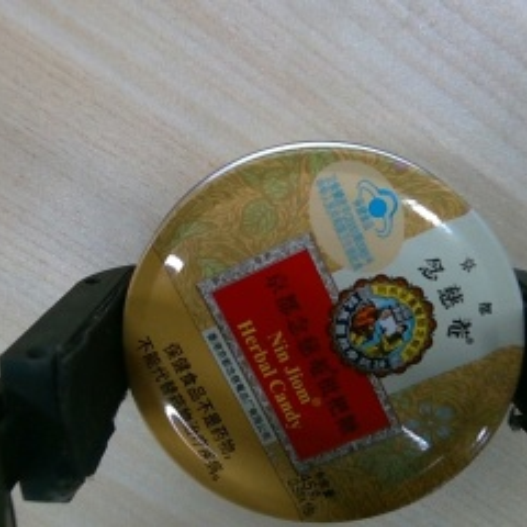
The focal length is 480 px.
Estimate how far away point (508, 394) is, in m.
0.073
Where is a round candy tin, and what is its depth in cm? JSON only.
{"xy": [323, 312], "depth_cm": 7.0}
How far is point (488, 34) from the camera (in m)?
0.092
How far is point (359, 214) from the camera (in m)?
0.067
